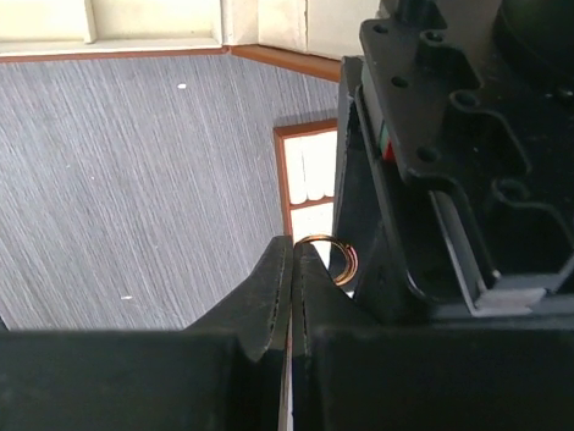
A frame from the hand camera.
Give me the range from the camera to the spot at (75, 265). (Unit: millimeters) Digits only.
390
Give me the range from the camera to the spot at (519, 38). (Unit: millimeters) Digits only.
80
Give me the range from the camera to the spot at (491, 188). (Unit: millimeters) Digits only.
64
